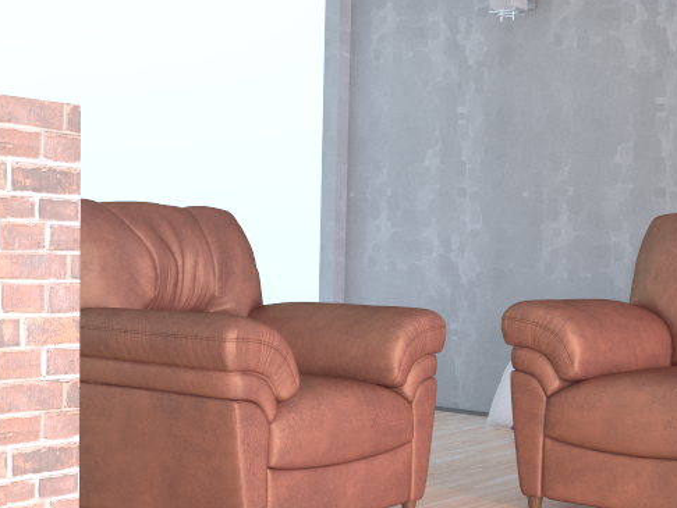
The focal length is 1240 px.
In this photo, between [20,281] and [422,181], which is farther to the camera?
[422,181]

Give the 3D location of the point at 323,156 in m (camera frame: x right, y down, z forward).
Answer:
(-0.07, -0.50, 6.48)

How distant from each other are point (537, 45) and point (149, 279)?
9.06ft

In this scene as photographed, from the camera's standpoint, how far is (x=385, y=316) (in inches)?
144

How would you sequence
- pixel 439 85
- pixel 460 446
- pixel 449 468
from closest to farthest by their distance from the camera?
pixel 449 468 < pixel 460 446 < pixel 439 85

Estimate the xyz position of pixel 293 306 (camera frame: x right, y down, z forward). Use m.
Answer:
(-0.14, 0.17, 3.96)

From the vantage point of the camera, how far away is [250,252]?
4.06m

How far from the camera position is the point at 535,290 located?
5744 millimetres

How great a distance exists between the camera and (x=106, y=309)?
132 inches

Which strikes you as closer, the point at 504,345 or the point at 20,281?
the point at 20,281

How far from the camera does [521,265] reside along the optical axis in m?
5.79

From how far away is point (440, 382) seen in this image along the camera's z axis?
20.0 feet

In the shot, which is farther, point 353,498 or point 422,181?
point 422,181

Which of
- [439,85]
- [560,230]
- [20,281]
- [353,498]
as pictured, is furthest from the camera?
[439,85]

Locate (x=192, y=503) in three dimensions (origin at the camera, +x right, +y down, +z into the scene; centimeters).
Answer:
(-38, 64, 318)

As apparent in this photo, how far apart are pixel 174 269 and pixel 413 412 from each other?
834 mm

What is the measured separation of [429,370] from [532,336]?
34cm

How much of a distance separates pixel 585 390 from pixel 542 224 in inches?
86.3

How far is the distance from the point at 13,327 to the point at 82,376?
1.10 metres

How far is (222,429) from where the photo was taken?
10.1ft

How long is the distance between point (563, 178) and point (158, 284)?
2.55 m

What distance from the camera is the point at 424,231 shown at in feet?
20.2

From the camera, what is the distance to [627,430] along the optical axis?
350cm
